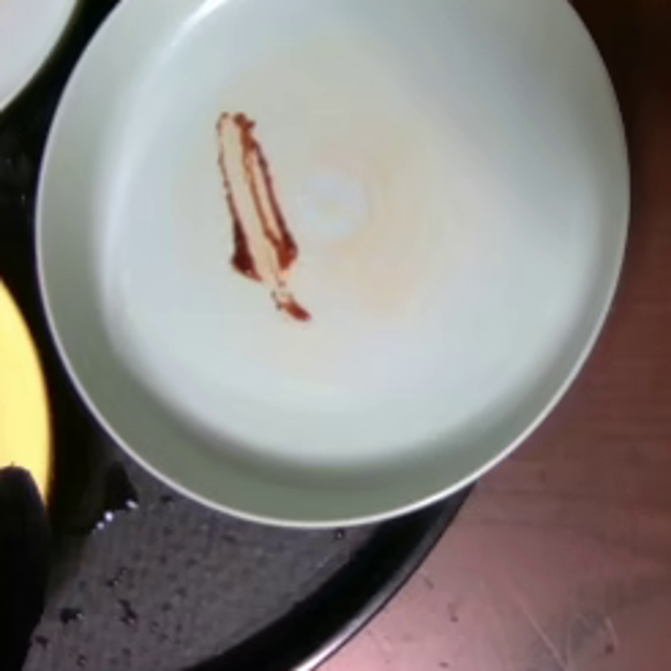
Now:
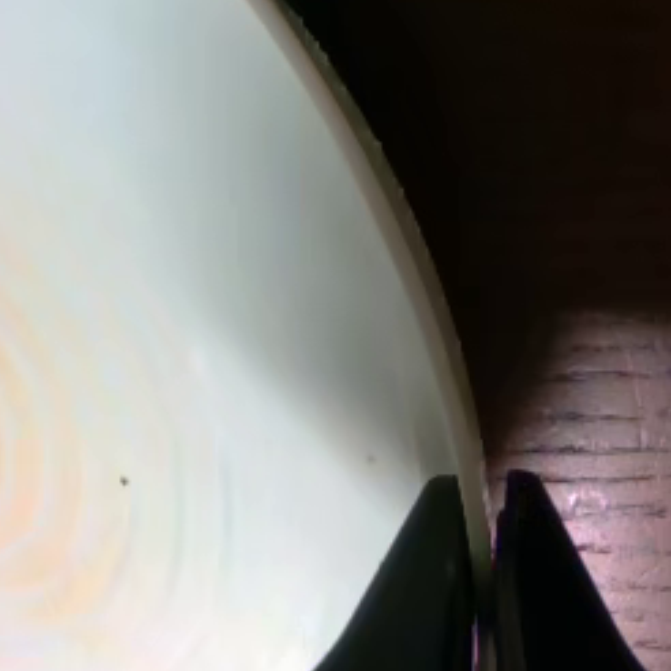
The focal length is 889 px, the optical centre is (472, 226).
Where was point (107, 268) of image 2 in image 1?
[436, 137]
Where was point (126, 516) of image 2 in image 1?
[418, 248]
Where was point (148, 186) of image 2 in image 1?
[462, 105]
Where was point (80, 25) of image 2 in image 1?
[447, 46]
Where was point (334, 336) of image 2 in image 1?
[529, 165]
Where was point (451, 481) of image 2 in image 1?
on the gripper
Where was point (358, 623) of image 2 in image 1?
on the gripper
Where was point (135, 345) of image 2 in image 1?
[441, 169]
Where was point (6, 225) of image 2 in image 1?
[394, 119]
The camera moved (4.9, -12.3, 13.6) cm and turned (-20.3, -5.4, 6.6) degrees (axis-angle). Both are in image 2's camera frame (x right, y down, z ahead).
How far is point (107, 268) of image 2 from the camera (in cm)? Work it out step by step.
Same point in image 1: (436, 137)
Lens distortion: small
Corrected for the turn = (436, 137) rotated by (20.3, 5.4, -6.6) degrees = (491, -207)
Shift in y = -207 - 268 = -475 px
Pixels from centre = -207 - 226 = -433 px
Depth = (focal length * move down - pixels from centre * move ahead) / shift = (889 * (-12.3) - (-433) * 13.6) / (-475) = (-10934.7 - (-5888.8)) / (-475) = -5045.9 / (-475) = 10.6 cm
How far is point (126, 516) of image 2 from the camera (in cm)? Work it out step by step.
Same point in image 1: (418, 248)
Lens distortion: small
Corrected for the turn = (418, 248) rotated by (20.3, 5.4, -6.6) degrees = (486, -76)
Shift in y = -76 - 516 = -592 px
Pixels from centre = -76 - 226 = -302 px
Depth = (focal length * move down - pixels from centre * move ahead) / shift = (889 * (-12.3) - (-302) * 13.6) / (-592) = (-10934.7 - (-4107.2)) / (-592) = -6827.5 / (-592) = 11.5 cm
